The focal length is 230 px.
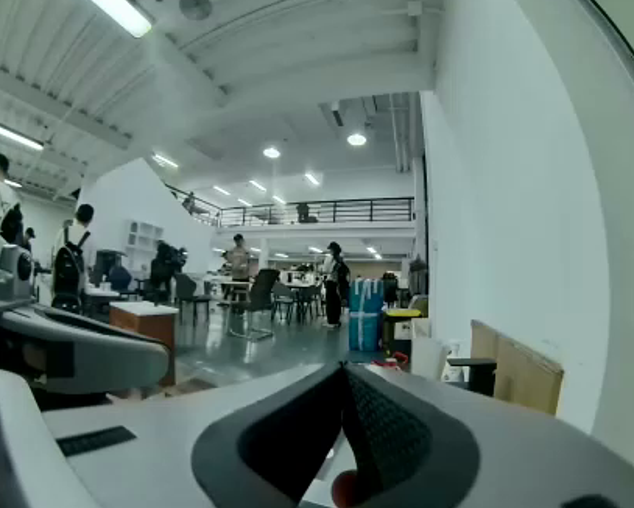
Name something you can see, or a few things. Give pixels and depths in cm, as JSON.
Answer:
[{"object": "railed mezzanine", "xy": [317, 211], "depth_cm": 526.8}]

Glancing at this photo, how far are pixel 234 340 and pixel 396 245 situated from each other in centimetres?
385.2

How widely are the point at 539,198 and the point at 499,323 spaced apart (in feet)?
1.251

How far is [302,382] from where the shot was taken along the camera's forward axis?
0.285 ft

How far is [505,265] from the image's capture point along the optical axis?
1.754 ft

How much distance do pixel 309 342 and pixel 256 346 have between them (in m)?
0.736

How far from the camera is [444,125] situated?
139.3 centimetres

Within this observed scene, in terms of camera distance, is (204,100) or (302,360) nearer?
(204,100)

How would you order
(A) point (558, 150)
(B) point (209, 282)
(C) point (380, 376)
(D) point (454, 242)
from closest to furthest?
(C) point (380, 376) → (A) point (558, 150) → (D) point (454, 242) → (B) point (209, 282)

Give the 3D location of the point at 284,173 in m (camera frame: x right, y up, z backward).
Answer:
(-0.759, 1.798, -5.132)

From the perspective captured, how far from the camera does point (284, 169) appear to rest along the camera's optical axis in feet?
16.748

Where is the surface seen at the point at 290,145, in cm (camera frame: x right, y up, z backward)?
(-62.9, 240.9, -496.7)

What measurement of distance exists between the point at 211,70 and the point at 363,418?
2.684 meters

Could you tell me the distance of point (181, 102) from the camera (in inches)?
80.74

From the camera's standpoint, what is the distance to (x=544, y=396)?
0.250 m

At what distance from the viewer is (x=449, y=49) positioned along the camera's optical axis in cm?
93.3

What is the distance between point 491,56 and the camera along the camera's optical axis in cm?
46.3
